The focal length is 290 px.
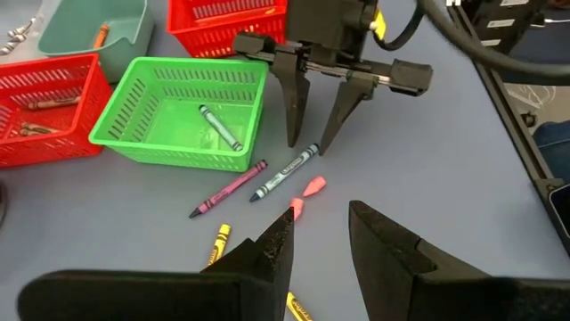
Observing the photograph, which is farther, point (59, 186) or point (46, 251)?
point (59, 186)

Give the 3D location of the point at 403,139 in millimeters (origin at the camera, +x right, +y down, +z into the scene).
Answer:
(122, -25, 303)

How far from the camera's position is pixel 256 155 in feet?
1.009

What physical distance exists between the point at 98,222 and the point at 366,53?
36.0 centimetres

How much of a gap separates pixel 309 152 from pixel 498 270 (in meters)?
0.191

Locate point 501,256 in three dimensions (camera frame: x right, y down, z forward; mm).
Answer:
(181, 79, 242)

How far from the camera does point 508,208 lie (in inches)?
10.27

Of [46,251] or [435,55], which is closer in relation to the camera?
[46,251]

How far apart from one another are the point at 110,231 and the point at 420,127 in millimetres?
334

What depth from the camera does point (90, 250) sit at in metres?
0.270

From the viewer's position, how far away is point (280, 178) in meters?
0.285

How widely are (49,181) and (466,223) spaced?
42.5 cm

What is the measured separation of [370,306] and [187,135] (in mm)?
287

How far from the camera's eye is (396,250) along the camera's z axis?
67mm

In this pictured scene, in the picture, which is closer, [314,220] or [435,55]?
[314,220]

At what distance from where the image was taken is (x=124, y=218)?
0.928 ft

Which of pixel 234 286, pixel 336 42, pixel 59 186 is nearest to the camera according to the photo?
pixel 234 286

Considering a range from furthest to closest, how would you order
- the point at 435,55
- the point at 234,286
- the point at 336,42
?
the point at 435,55, the point at 336,42, the point at 234,286

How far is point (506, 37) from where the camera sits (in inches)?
22.23

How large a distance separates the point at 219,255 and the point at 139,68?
219 millimetres

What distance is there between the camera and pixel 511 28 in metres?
0.548

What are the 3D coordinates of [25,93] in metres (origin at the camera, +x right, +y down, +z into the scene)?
(-0.319, -0.085, 0.347)

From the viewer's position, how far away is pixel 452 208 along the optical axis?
0.867ft
